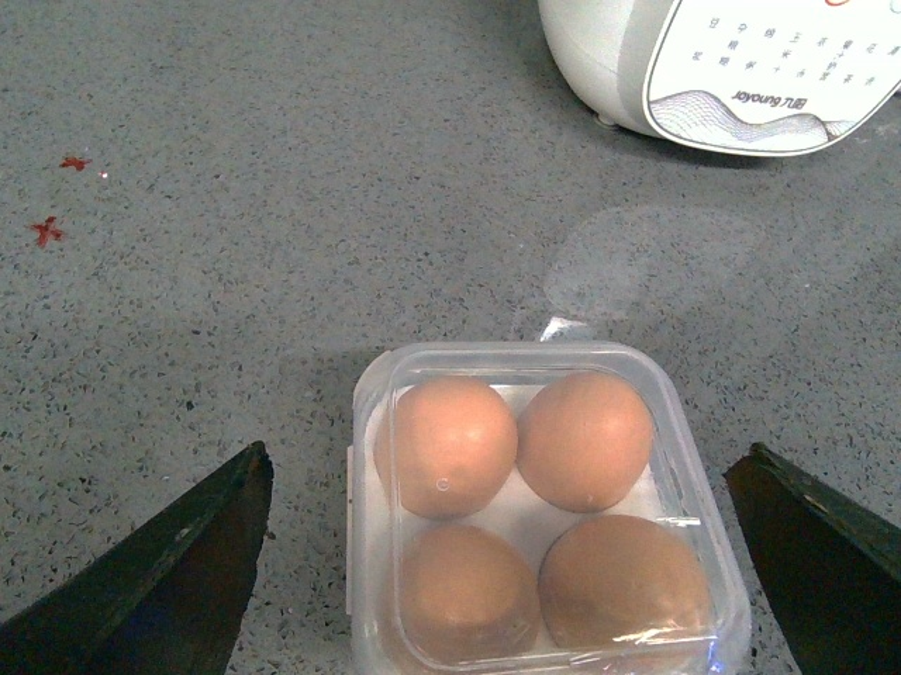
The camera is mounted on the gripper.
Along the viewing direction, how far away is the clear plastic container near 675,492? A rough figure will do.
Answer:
Around 16 centimeters
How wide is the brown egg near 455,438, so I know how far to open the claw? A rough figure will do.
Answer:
Around 3 centimeters
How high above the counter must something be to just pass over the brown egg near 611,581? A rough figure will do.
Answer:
Around 6 centimeters
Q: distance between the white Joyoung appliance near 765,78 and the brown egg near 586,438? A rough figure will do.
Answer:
Around 25 centimeters
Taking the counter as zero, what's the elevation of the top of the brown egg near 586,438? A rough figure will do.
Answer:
Around 6 centimeters
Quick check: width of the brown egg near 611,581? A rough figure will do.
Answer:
Around 4 centimeters
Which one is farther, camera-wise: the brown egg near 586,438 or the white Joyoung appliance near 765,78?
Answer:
The white Joyoung appliance
